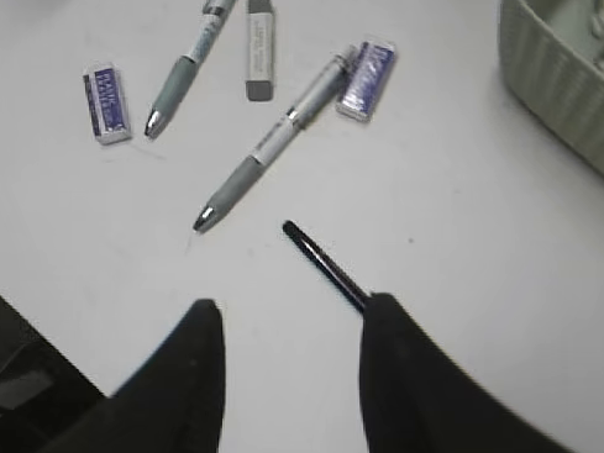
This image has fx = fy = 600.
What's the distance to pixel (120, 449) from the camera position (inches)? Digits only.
2.8
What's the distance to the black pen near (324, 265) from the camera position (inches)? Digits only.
13.1
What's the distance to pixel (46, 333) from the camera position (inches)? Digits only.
13.8
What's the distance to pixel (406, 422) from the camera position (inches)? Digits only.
3.4
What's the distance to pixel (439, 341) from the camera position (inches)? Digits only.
12.7
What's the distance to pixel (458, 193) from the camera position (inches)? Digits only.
13.3
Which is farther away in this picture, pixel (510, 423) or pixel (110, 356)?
pixel (110, 356)
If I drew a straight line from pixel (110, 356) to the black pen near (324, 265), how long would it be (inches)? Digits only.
5.1
